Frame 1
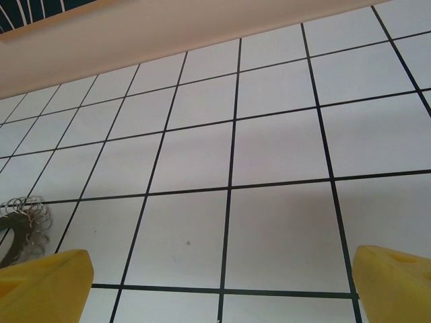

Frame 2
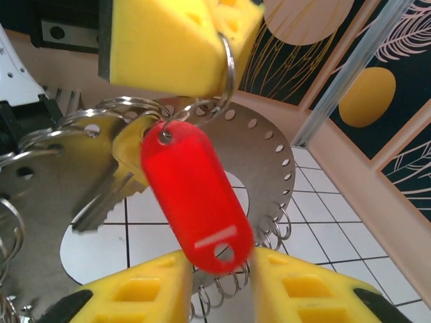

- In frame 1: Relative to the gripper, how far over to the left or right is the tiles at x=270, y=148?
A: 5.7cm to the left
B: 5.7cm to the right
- B
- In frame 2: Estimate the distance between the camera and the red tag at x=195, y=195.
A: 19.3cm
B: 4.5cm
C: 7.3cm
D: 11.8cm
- C
